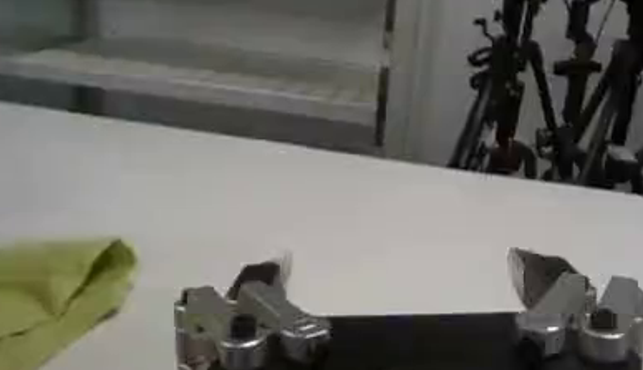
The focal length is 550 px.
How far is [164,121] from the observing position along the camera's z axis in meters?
1.634

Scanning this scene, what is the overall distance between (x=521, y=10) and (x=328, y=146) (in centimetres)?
65.1

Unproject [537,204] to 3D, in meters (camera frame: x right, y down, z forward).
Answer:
(0.232, 0.022, 0.567)

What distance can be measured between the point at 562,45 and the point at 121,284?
1.365 meters

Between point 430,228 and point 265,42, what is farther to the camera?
point 265,42

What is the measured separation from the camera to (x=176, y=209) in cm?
52.4

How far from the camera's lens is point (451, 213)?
542 mm

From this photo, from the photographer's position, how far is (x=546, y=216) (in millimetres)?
543

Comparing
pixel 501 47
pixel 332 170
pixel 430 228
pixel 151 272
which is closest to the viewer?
pixel 151 272

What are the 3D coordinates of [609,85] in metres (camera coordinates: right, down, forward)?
(0.629, -0.216, 1.120)

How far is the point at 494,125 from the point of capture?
1.132 metres

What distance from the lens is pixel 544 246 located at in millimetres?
488

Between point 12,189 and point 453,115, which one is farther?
point 453,115

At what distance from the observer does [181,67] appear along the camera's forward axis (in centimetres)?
133.3

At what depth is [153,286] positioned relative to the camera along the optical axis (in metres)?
0.415

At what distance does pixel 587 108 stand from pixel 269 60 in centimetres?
80.1

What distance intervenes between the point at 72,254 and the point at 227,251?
111 millimetres

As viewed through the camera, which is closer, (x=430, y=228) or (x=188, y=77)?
(x=430, y=228)

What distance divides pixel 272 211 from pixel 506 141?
70.0 centimetres

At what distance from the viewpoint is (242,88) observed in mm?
1177

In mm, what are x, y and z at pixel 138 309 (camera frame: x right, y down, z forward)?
(-120, 82, 390)

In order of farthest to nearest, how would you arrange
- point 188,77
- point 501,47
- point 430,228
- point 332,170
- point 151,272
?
point 188,77 → point 501,47 → point 332,170 → point 430,228 → point 151,272
